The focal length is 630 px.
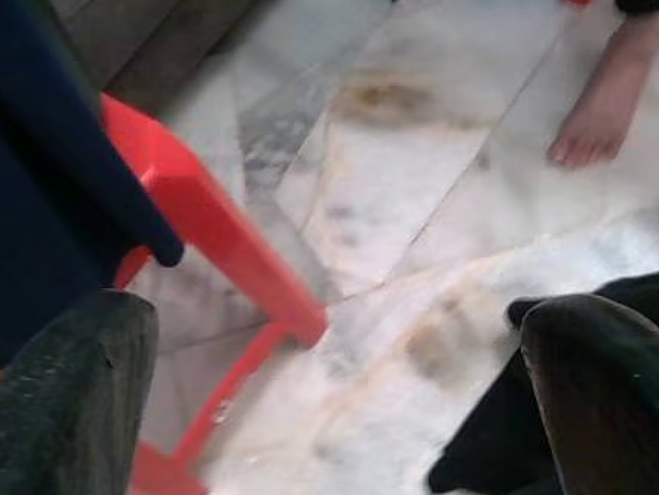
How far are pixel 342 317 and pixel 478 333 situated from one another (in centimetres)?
17.0

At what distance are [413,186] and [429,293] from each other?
16.1cm

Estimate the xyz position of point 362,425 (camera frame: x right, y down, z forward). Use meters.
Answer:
(0.039, 0.212, 0.730)

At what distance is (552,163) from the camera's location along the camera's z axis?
86.3 cm

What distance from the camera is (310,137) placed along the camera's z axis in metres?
0.923

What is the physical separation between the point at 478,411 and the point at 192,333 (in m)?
0.375

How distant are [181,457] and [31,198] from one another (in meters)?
0.412

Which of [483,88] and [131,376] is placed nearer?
[131,376]

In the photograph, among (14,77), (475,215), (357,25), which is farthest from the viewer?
(357,25)

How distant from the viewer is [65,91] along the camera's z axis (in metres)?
0.299

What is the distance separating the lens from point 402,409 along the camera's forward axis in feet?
2.405

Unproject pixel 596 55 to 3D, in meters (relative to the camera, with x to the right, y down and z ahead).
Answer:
(0.385, -0.276, 0.926)

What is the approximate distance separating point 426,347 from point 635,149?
15.70 inches

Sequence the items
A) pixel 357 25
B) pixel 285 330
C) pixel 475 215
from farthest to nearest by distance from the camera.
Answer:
pixel 357 25
pixel 475 215
pixel 285 330

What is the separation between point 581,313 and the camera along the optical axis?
0.089 meters

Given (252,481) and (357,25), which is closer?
(252,481)

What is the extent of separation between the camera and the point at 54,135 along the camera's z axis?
0.995 ft

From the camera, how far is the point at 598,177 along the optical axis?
2.777 feet

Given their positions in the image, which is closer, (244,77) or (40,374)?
(40,374)

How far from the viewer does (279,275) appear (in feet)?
2.116

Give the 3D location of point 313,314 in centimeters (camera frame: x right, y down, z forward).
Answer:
(-2.0, 8.2, 74.5)

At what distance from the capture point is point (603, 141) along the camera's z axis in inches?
33.53

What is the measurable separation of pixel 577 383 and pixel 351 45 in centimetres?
95.8
